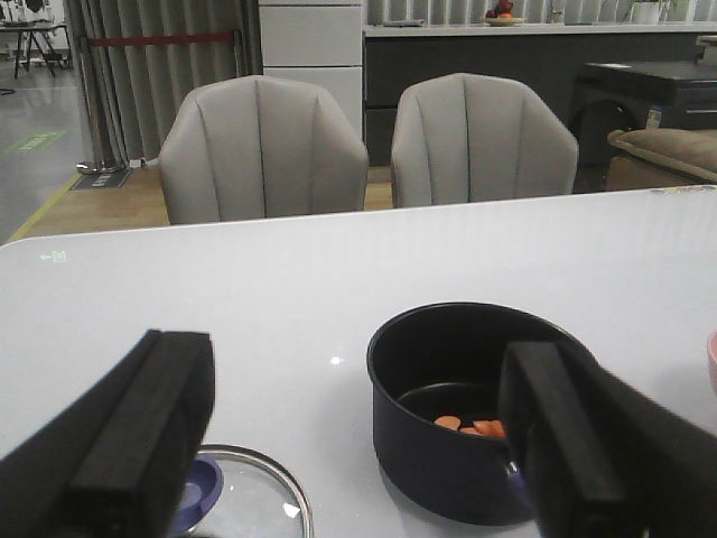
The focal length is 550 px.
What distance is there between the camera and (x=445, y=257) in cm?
78.5

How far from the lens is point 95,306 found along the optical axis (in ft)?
2.168

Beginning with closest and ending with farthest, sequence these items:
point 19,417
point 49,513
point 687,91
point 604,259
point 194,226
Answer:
point 49,513 < point 19,417 < point 604,259 < point 194,226 < point 687,91

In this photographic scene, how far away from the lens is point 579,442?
8.1cm

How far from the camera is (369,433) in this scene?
1.515 feet

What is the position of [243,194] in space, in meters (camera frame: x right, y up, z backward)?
(-0.286, 0.122, -1.356)

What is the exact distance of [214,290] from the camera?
696mm

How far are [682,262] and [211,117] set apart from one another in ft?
3.302

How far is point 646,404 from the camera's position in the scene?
8.0cm

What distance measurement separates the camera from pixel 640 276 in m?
0.729

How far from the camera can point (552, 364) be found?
9.7cm

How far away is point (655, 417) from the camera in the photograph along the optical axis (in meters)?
0.077

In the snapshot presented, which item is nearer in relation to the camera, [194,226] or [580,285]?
[580,285]

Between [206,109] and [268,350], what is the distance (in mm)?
876

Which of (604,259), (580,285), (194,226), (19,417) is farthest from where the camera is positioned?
(194,226)

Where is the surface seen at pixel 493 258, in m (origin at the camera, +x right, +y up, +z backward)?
(0.190, -0.020, -0.781)

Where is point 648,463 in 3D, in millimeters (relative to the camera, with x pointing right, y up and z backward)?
(38, -29, -72)

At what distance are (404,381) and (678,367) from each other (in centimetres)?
27.5

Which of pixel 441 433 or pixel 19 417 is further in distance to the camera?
pixel 19 417

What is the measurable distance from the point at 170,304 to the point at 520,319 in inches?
16.34

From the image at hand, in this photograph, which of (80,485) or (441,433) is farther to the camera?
(441,433)

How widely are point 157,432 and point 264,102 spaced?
1347 mm

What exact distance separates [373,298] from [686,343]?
34.0 centimetres
